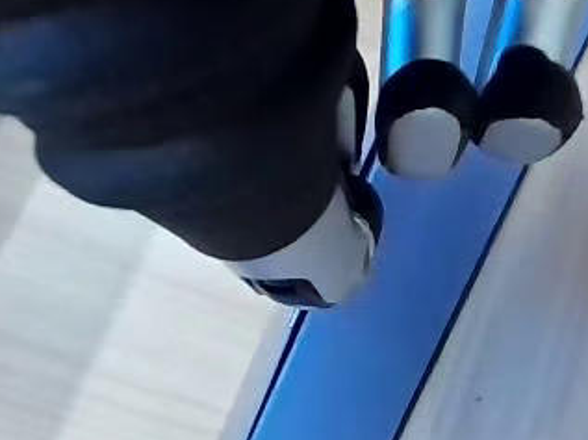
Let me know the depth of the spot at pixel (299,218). 8.1 centimeters
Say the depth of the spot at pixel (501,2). 11.7 centimeters
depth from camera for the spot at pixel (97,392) 41.0 centimeters
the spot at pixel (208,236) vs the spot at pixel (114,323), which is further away The spot at pixel (114,323)
